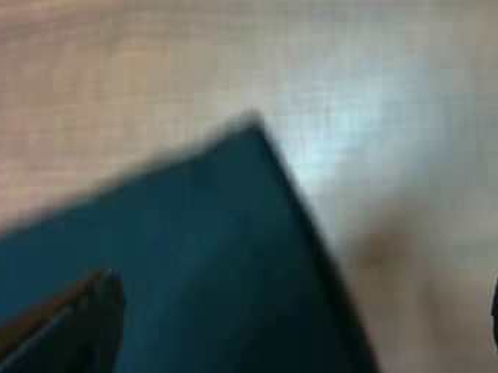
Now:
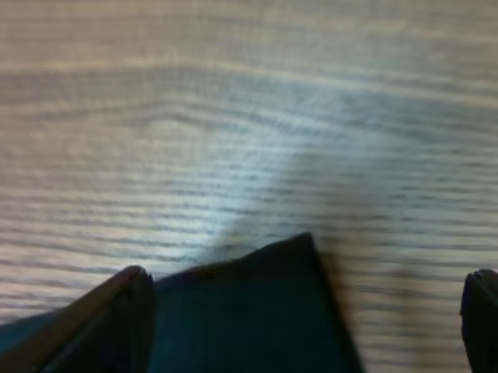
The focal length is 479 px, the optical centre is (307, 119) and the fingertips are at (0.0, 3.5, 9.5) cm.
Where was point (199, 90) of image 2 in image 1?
[157, 10]
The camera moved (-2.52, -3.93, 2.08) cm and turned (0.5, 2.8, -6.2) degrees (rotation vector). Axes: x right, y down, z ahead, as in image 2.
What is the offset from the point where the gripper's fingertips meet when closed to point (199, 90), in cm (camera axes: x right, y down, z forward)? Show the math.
In image 1: (157, 10)
Lens distortion: small
With the camera's turn undone = (157, 10) rotated by (-0.5, -2.8, 6.2) degrees = (144, -4)
Disparity in y = -4 - 90 = -94 px
Pixels from centre = -4 - 119 = -123 px
Depth = (focal length × move down - pixels from centre × move ahead) / disparity = (479 × (-3.93) - (-123) × 2.08) / (-94) = (-1882.47 - (-255.84)) / (-94) = -1626.63 / (-94) = 17.3 cm
Right of the camera = (x - centre x) × depth / focal length = (199 - 307) × 17.3 / 479 = -3.9 cm
Down from the camera = (y - centre y) × depth / focal length = (90 - 119) × 17.3 / 479 = -1.0 cm
From the fingertips = (right, down, depth) - fingertips = (-3.9, -1.0, 17.3) - (0.0, 3.5, 9.5) = (-3.9, -4.5, 7.8) cm
Is that point where the fingertips would close? no
